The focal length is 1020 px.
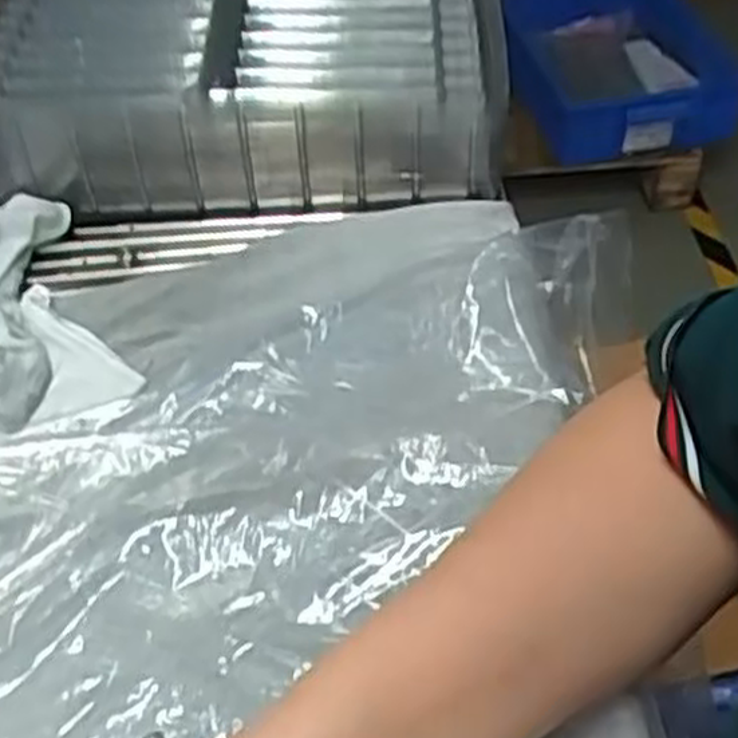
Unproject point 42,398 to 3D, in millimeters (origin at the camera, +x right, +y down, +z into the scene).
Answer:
(-148, 13, 457)

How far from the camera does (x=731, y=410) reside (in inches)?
11.59

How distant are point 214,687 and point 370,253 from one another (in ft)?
0.745

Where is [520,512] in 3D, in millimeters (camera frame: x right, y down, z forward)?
(51, 48, 339)

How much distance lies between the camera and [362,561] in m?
0.387

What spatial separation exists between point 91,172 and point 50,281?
64 millimetres

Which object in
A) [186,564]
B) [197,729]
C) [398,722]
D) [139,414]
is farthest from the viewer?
[139,414]

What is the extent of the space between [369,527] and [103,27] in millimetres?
322

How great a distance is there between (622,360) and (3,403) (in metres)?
0.595

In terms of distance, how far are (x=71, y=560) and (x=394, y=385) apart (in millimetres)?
156

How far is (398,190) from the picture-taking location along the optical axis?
1.790 ft

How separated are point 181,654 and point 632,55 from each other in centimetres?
180.9

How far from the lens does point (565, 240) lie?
494 millimetres

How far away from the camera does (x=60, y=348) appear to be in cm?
47.4

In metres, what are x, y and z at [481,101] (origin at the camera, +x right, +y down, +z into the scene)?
(0.056, -0.133, 0.519)

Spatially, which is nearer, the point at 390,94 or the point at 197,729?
the point at 197,729

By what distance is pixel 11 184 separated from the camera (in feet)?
1.764

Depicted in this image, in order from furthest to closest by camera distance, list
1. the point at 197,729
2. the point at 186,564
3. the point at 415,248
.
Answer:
the point at 415,248 → the point at 186,564 → the point at 197,729

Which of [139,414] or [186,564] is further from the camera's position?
[139,414]

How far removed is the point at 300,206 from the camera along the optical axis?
1.800 feet

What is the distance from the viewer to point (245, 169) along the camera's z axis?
1.753 feet

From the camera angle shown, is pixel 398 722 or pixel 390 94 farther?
pixel 390 94

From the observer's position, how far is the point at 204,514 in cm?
40.6
